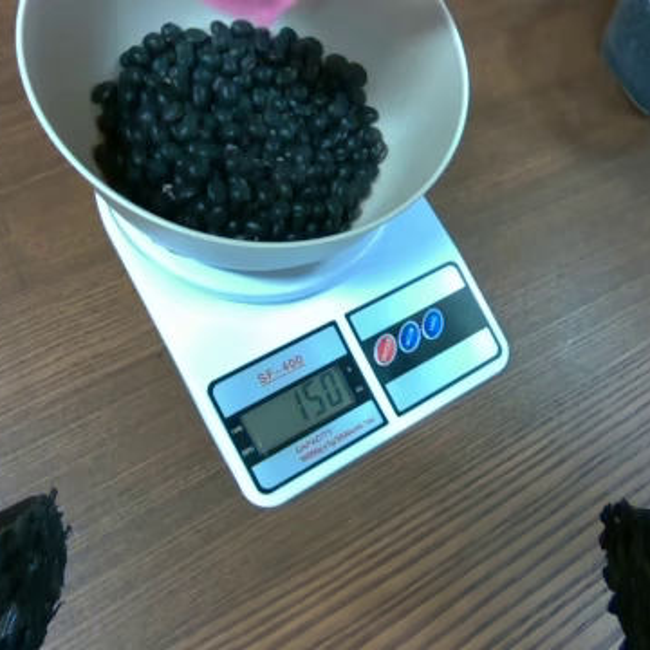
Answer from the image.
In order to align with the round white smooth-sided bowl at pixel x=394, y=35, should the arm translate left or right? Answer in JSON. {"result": "right"}
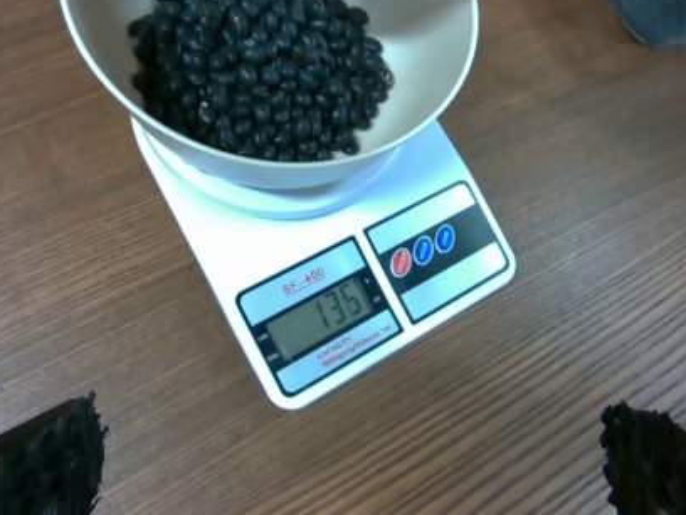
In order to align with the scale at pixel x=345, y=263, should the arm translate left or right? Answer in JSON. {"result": "left"}
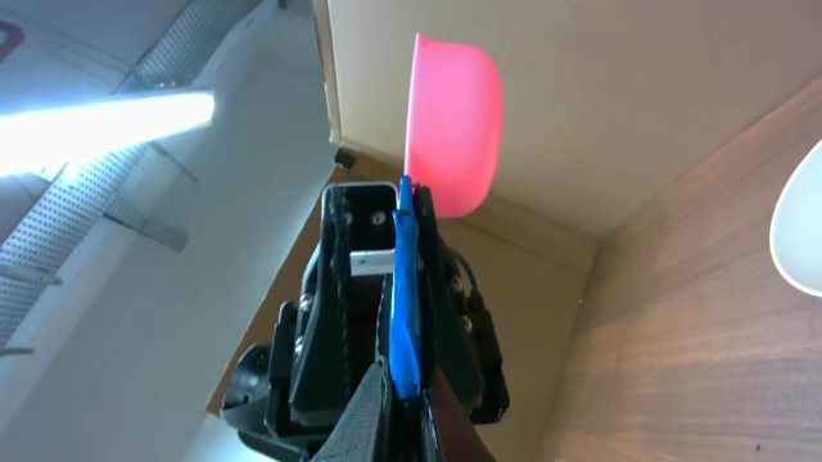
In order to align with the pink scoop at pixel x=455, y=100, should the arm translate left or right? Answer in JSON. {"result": "right"}
